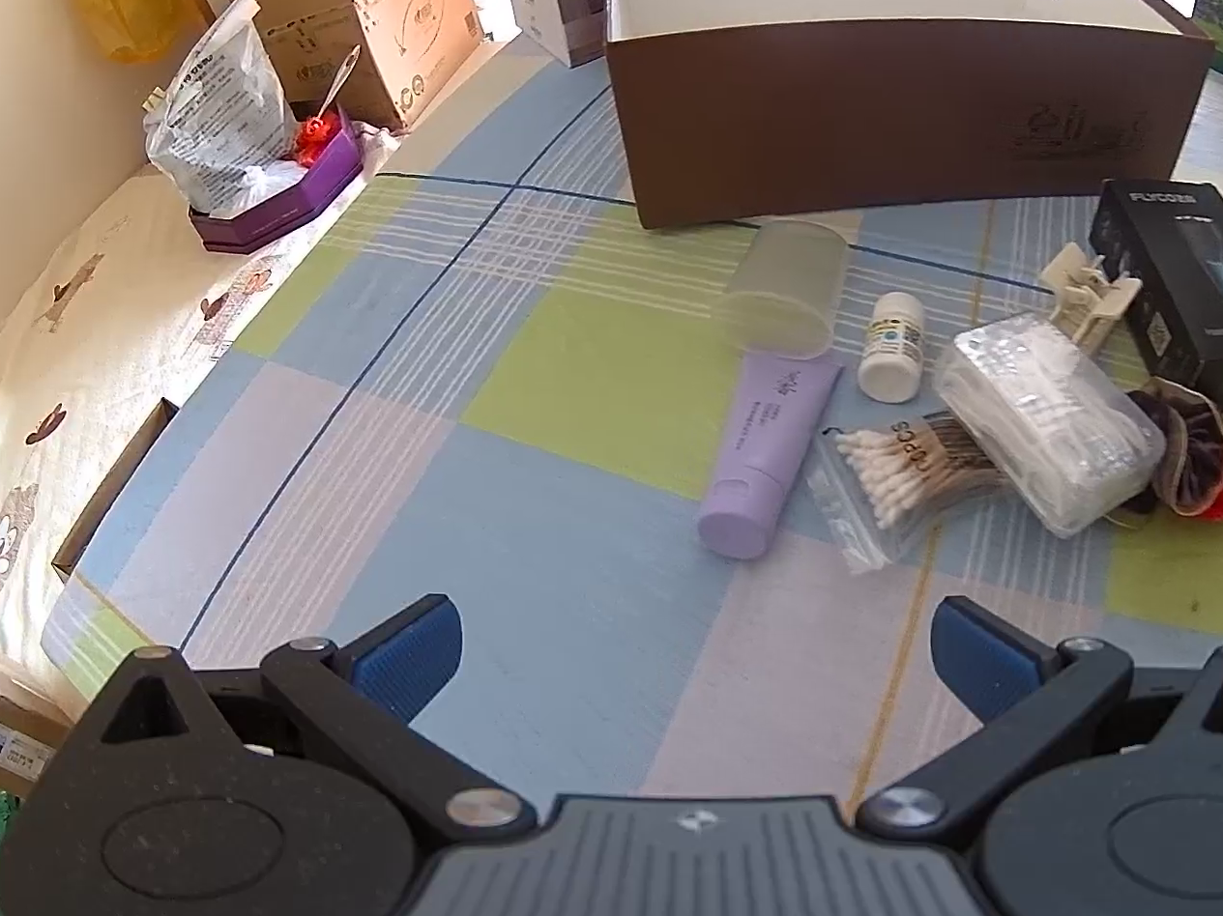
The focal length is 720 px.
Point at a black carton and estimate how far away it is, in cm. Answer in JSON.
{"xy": [1200, 294], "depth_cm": 27.7}
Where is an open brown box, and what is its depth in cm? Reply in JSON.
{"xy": [904, 131], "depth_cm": 34.7}
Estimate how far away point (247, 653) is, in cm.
26.4
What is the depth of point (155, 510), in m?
0.31
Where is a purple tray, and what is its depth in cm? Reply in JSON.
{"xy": [276, 208], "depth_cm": 90.5}
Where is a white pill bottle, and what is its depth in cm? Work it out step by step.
Position in the image: (893, 346)
Endpoints: (864, 340), (924, 354)
Span in the image = sqrt((924 - 864)^2 + (354 - 340)^2) = 62 px
Actual span: about 2.7 cm
Distance from the camera = focal length * actual span / span in the image = 720 * 2.7 / 62 = 31.4 cm
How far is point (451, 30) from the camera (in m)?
1.23
